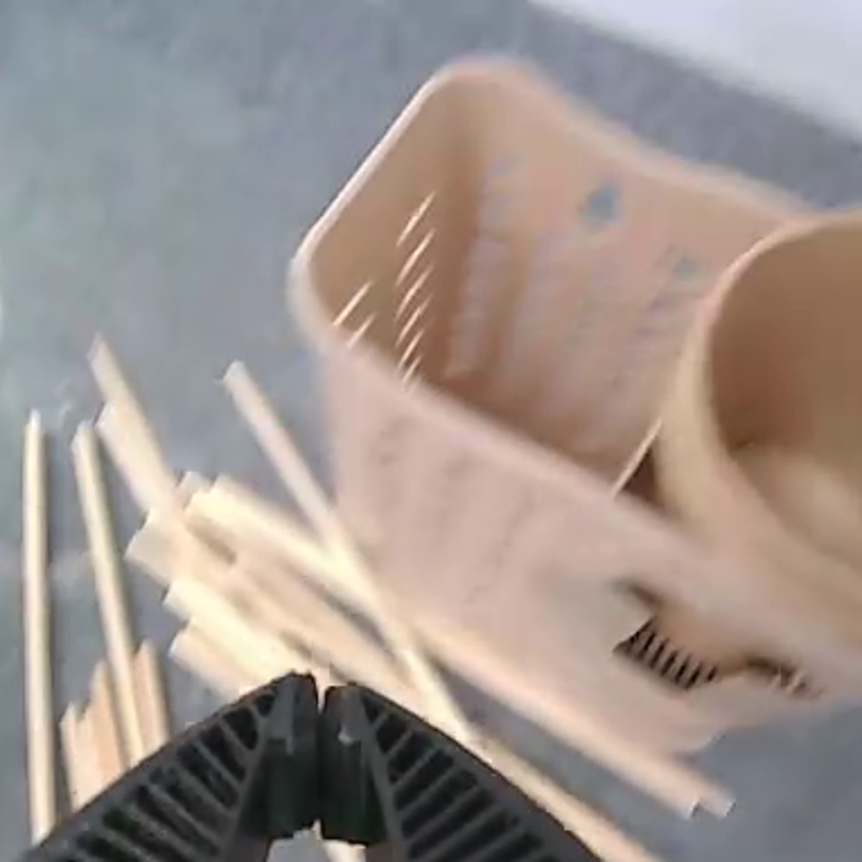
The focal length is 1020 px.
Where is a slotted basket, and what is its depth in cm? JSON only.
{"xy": [452, 486], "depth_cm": 22.1}
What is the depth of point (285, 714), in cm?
12.1
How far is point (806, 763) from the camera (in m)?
0.32
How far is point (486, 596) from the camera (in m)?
0.28
